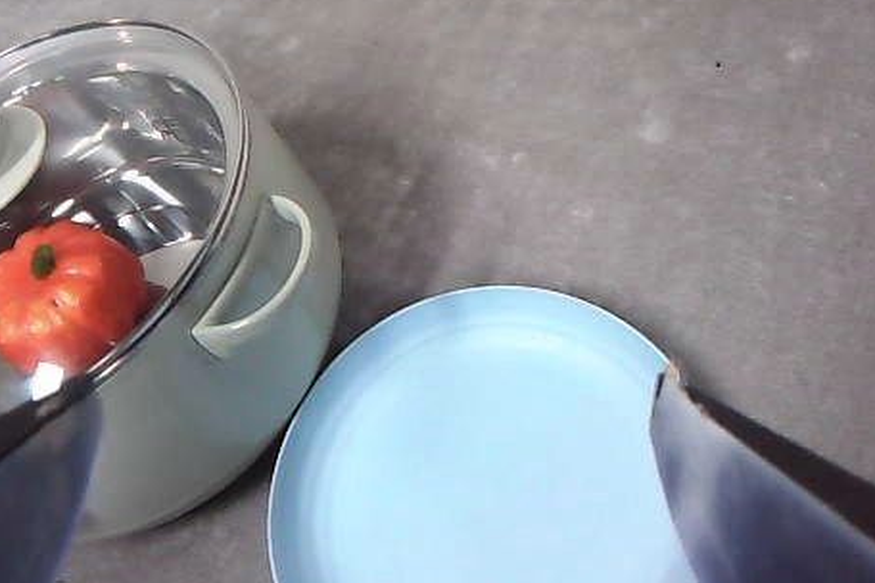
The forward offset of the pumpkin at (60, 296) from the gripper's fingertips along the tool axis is 25.8 cm.
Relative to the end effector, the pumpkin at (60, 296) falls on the left.
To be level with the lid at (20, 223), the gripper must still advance 33.7 cm.
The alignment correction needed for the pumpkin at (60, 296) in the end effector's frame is 15.0 cm left and 10.6 cm down.
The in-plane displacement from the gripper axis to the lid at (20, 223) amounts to 19.8 cm left and 9.9 cm down.
